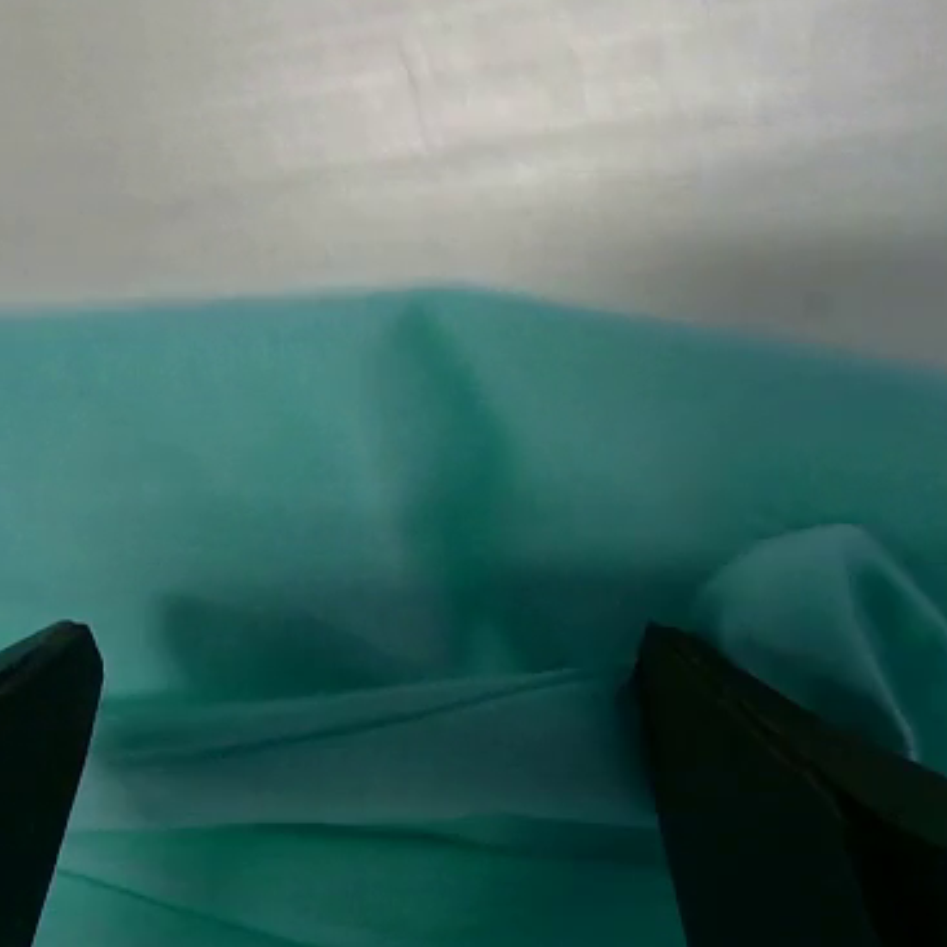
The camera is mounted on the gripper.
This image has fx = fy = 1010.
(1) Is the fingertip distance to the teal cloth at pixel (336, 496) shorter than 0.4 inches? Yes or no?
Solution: No.
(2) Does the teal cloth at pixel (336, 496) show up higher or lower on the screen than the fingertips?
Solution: Higher.
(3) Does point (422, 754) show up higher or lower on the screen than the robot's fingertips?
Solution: Lower.
